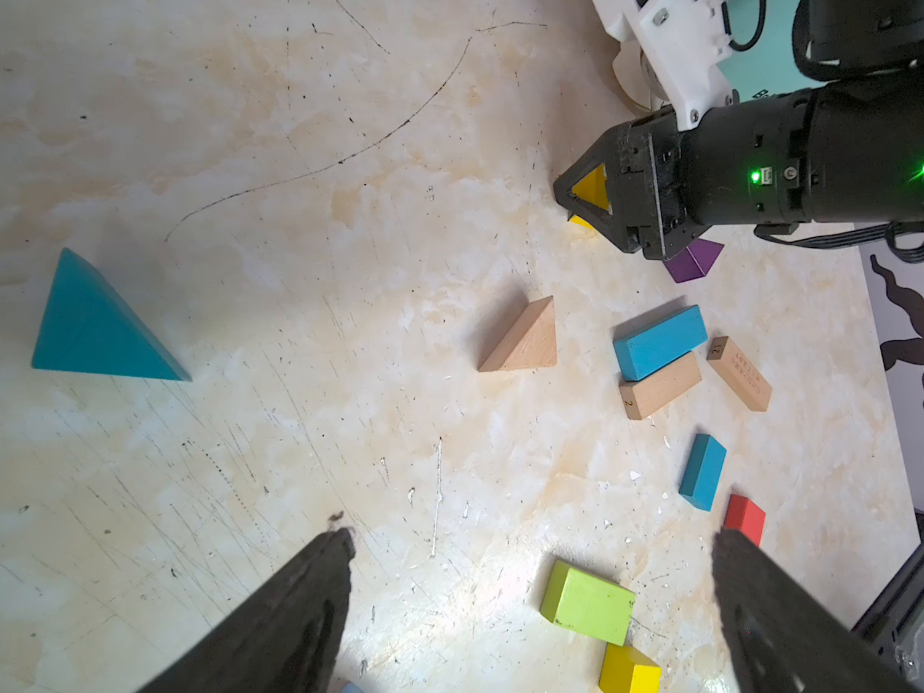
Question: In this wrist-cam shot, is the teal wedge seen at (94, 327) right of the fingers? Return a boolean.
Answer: false

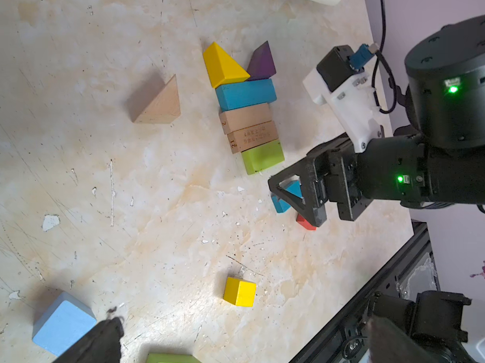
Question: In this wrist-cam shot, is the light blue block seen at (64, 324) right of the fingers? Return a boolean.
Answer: false

